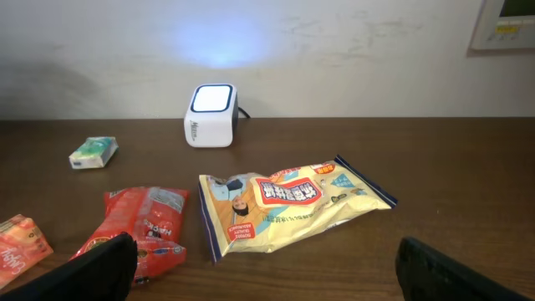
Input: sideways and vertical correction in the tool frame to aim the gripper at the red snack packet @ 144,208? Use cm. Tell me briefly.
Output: Shift 13.8 cm left and 11.7 cm down.
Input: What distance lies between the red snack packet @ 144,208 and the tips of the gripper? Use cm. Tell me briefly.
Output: Estimated at 25.4 cm.
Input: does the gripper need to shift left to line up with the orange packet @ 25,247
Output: Yes.
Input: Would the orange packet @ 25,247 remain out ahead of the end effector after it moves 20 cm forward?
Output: No.
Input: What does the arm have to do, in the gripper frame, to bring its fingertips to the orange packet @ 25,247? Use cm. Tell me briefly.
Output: It's 25.4 cm left, 14.1 cm down and 14.1 cm forward.
